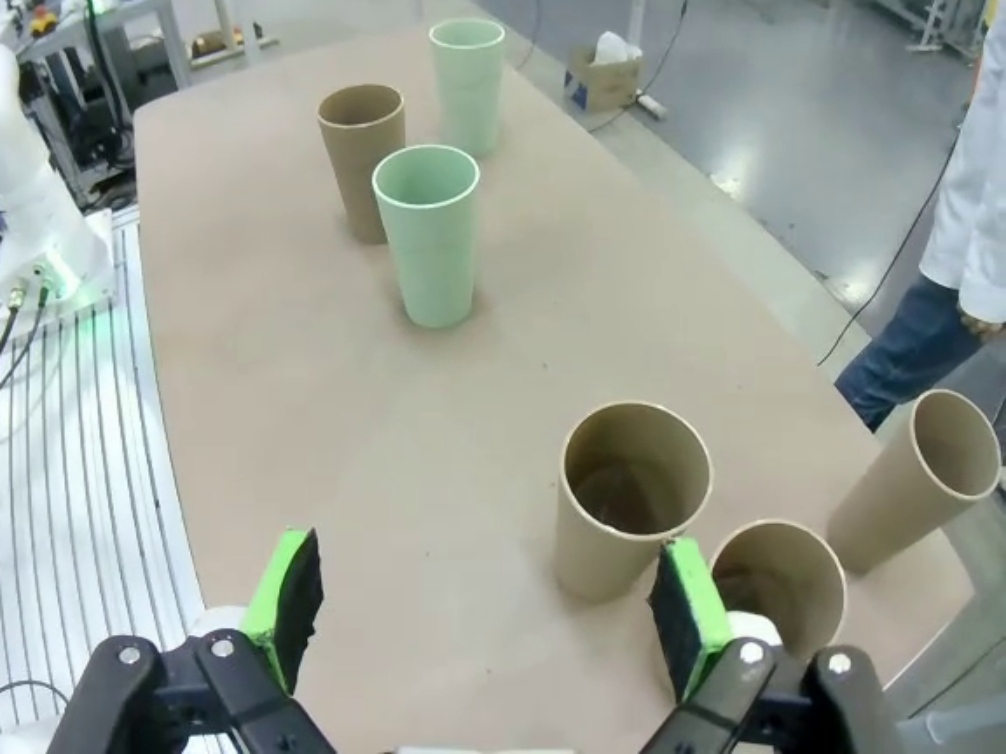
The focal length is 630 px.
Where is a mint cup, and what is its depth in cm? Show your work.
Location: (425, 185)
Endpoints: (426, 145), (426, 327)
Size in pixels = 327 - 145 = 182 px
True size ≈ 17.3 cm
Distance from the camera = focal length * true size / size in pixels = 630 * 17.3 / 182 = 59.9 cm
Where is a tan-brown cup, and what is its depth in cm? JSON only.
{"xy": [933, 447], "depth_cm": 36.9}
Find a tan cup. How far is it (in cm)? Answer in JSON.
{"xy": [348, 107], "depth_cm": 61.5}
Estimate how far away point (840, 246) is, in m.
1.950
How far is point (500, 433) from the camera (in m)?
0.536
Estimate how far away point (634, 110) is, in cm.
248.7
